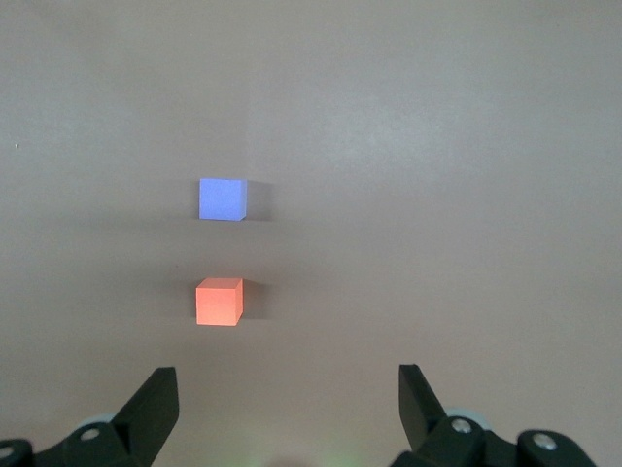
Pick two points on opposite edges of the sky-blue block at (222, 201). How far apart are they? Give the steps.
Real size ≈ 6.1 cm
Edges: (222, 220), (223, 179)
Size in pixels = √((223 - 222)² + (220 - 179)²) = 41 px
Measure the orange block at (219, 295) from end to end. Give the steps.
Real size ≈ 7.3 cm
Edges: (219, 278), (219, 324)
Size in pixels = 324 - 278 = 46 px
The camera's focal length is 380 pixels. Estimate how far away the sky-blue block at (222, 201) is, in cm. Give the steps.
Depth = focal length × real size / size in pixels = 380 × 6.1 / 41 = 56.5 cm
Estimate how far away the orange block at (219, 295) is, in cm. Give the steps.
Depth = focal length × real size / size in pixels = 380 × 7.3 / 46 = 60.3 cm
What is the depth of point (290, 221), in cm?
62.2
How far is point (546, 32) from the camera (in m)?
0.566
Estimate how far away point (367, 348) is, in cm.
66.1
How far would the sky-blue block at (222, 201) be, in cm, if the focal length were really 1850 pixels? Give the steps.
Depth = focal length × real size / size in pixels = 1850 × 6.1 / 41 = 275.2 cm
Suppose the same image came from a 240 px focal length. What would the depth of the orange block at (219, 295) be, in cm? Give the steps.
Depth = focal length × real size / size in pixels = 240 × 7.3 / 46 = 38.1 cm
